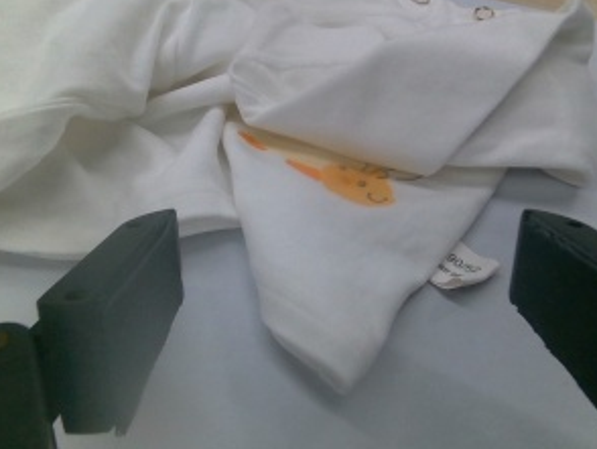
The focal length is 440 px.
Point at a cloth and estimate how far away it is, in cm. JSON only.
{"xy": [295, 104], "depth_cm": 18.8}
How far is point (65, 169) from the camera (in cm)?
20.7
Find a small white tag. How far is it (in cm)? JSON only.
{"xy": [466, 269], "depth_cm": 15.9}
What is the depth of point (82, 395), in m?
0.07
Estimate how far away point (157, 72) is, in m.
0.21
